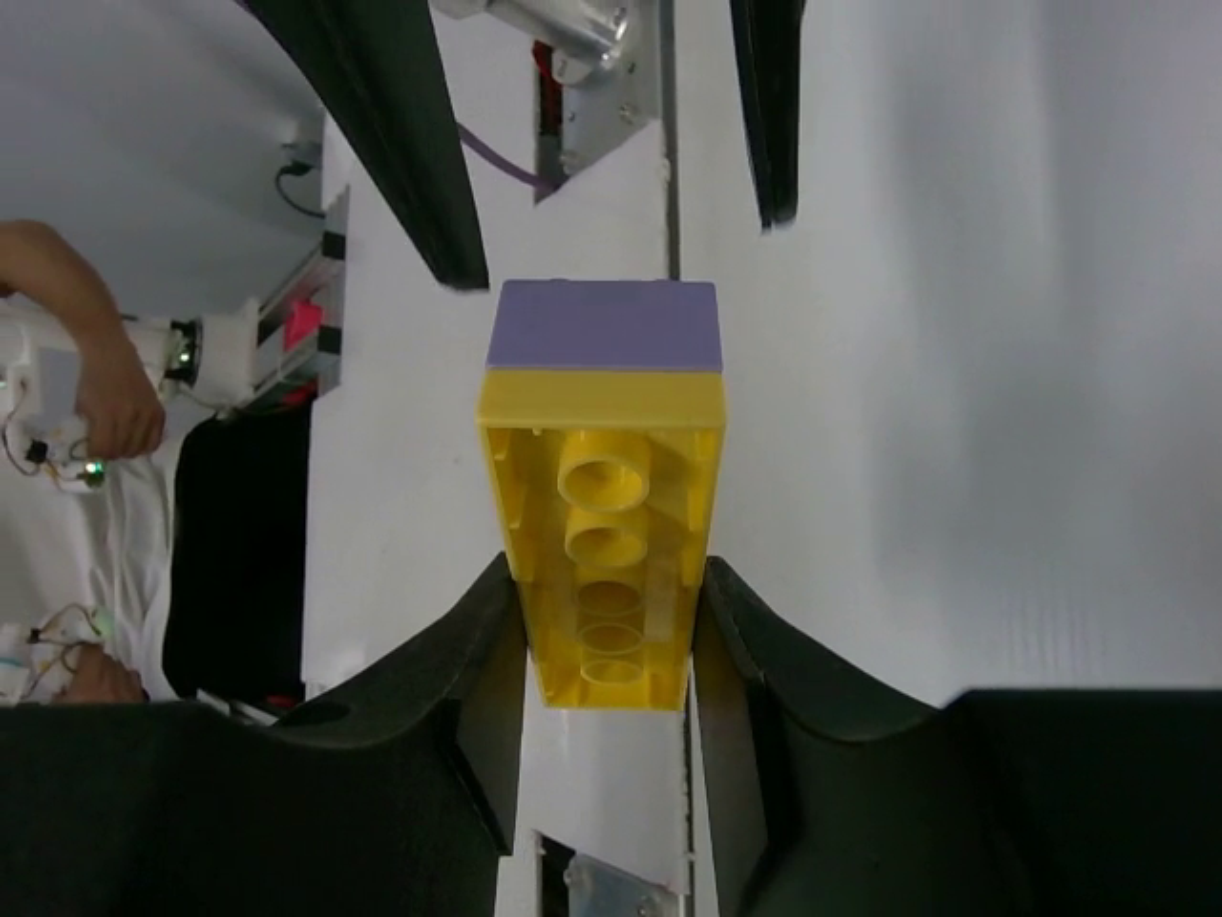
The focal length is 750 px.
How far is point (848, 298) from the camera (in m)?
0.32
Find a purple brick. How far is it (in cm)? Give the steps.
Pixel: (554, 323)
Edges: (496, 323), (719, 327)
Apparent size = √((719 − 496)² + (327 − 323)²) = 223 px
Real size ≈ 3.1 cm
Distance = focal length × real size ÷ apparent size = 750 × 3.1 ÷ 223 = 10.4 cm
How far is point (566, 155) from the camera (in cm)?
48.7
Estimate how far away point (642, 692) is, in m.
0.15
